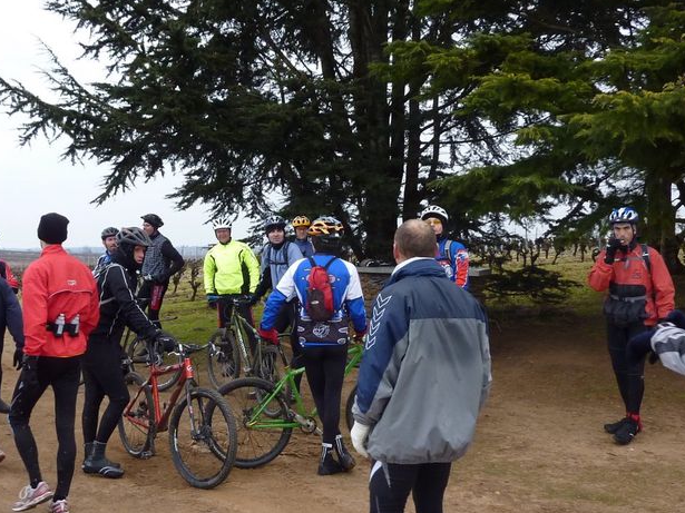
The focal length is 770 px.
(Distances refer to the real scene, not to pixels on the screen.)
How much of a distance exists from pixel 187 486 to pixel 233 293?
4.32 m

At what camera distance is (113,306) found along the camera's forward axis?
6.27m

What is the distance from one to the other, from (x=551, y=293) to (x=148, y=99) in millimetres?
7732

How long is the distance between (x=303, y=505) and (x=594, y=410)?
470 centimetres

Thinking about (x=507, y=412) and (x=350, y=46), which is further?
(x=350, y=46)

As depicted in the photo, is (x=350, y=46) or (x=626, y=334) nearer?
(x=626, y=334)

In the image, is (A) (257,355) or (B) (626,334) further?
(A) (257,355)

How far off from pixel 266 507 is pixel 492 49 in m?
7.26

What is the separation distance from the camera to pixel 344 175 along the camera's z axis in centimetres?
1266

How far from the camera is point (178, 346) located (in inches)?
256

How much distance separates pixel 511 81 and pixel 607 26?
4.11 meters

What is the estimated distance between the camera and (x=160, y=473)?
683 centimetres

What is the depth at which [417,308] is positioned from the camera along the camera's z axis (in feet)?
12.0

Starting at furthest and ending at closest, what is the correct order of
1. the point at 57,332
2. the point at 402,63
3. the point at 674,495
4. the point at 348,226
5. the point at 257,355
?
the point at 348,226 > the point at 402,63 > the point at 257,355 > the point at 674,495 > the point at 57,332

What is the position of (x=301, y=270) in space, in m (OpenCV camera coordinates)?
(-0.37, 0.13, 6.78)

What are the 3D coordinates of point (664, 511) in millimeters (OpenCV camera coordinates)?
(2407, 1919, 6097)

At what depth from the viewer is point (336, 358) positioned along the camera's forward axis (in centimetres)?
669

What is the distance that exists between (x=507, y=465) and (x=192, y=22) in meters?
9.09

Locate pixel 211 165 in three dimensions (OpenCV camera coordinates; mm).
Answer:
(-2307, -1602, 13305)

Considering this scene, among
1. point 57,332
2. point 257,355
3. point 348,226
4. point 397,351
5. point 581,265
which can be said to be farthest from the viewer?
point 581,265

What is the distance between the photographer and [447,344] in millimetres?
3687

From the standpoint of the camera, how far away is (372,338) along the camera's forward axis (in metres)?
3.73

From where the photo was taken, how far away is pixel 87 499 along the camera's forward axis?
19.8 feet
